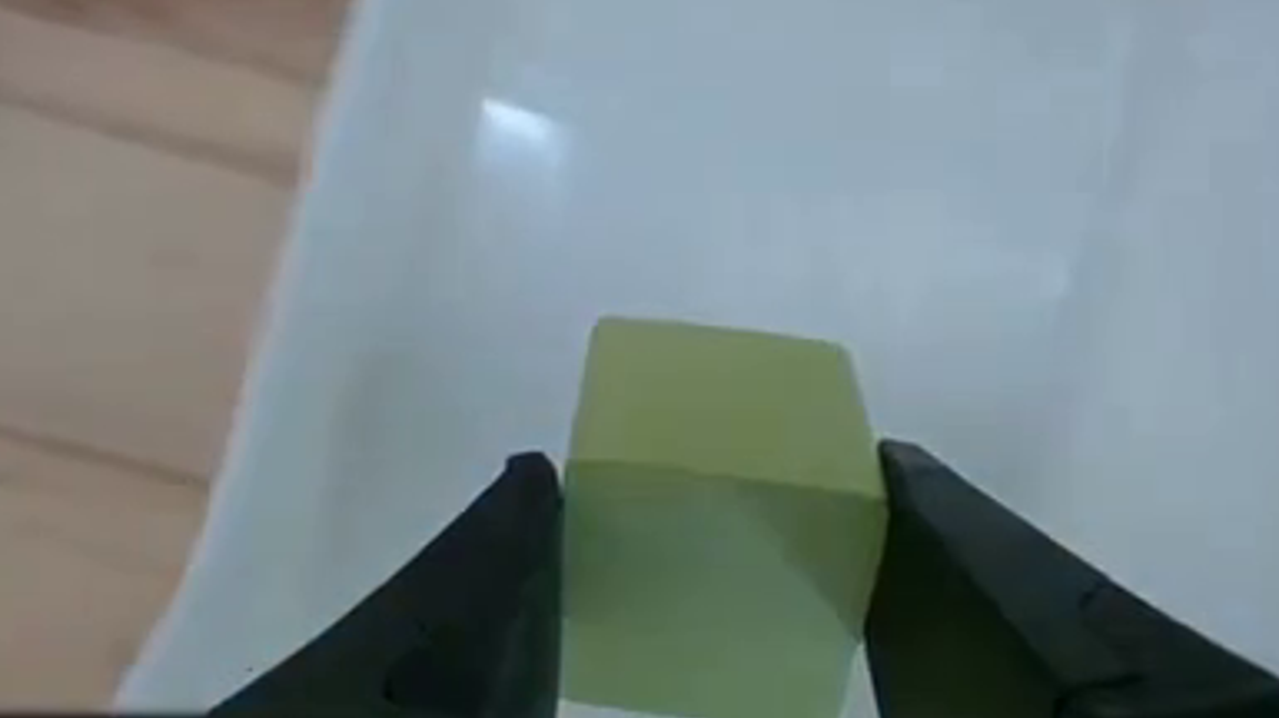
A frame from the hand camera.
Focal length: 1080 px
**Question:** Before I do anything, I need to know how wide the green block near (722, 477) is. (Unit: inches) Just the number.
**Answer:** 1.0

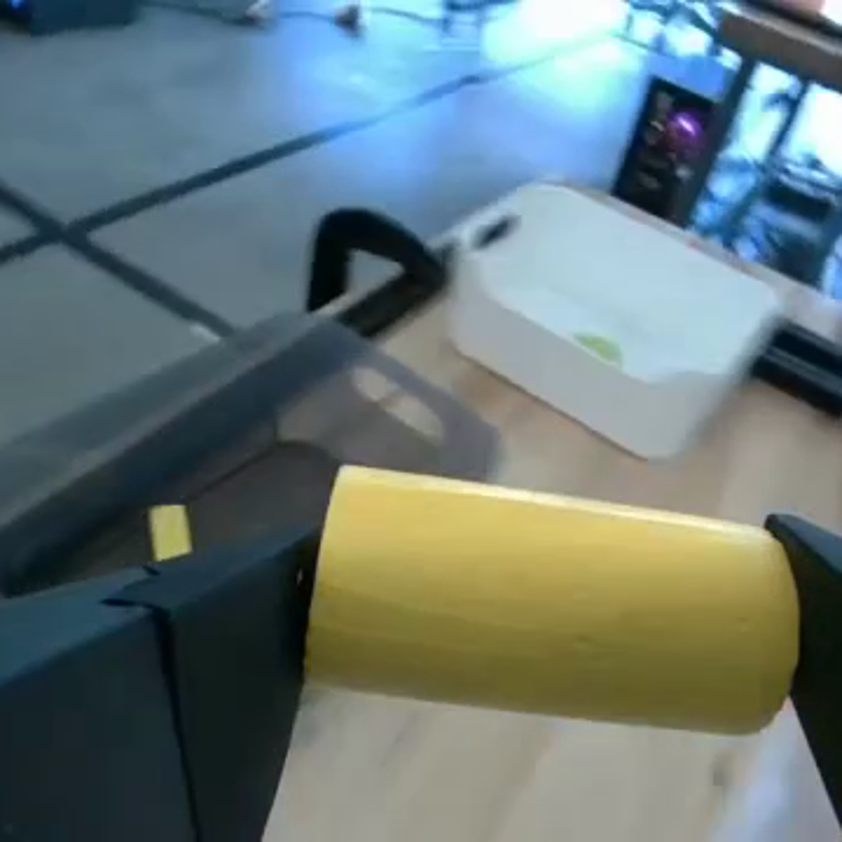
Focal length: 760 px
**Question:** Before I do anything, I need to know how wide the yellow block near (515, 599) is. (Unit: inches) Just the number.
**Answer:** 1.1

